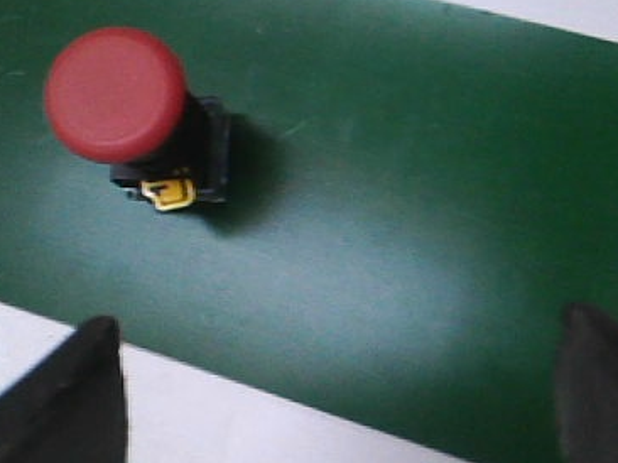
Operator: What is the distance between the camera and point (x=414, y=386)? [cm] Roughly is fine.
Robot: 27
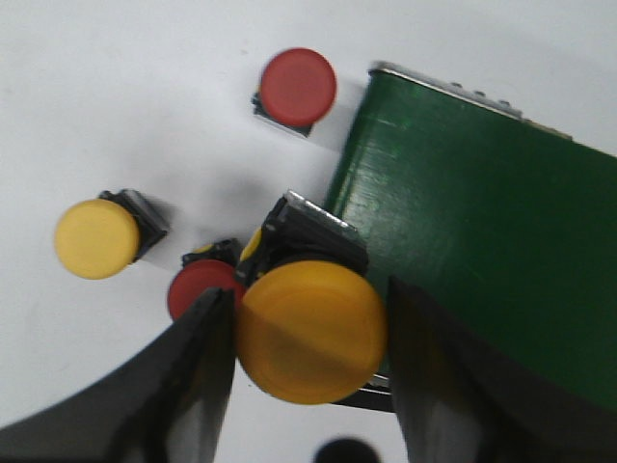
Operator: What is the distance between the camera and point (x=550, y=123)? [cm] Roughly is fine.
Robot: 32
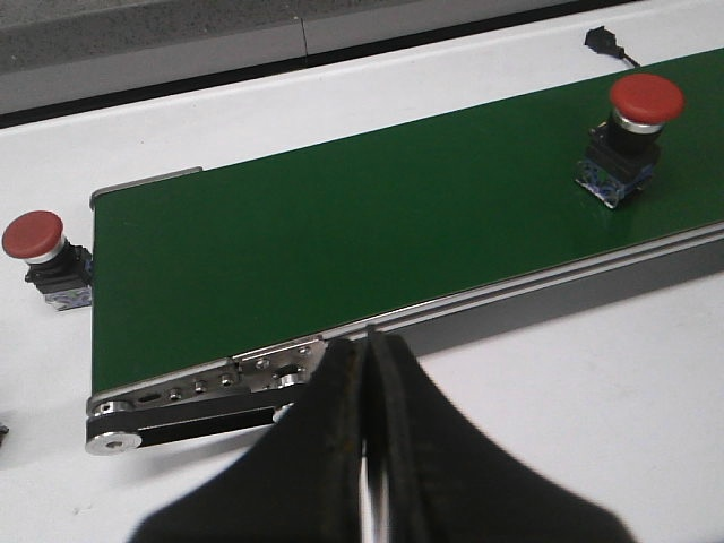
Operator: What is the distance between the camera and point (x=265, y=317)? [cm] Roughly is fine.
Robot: 32
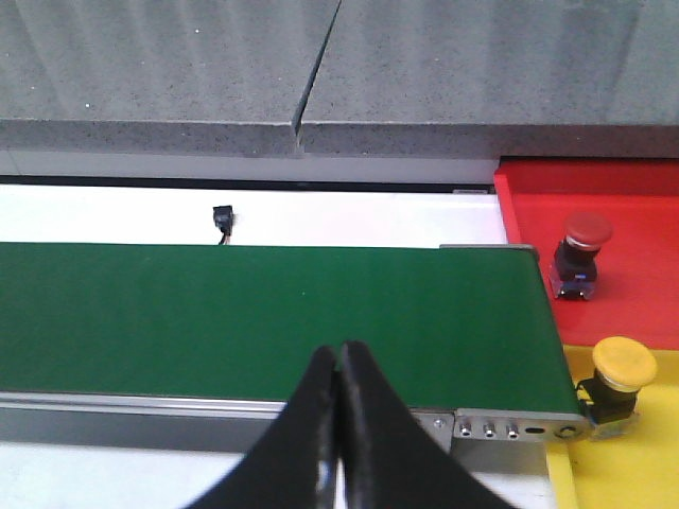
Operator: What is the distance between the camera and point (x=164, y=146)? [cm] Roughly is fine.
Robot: 59
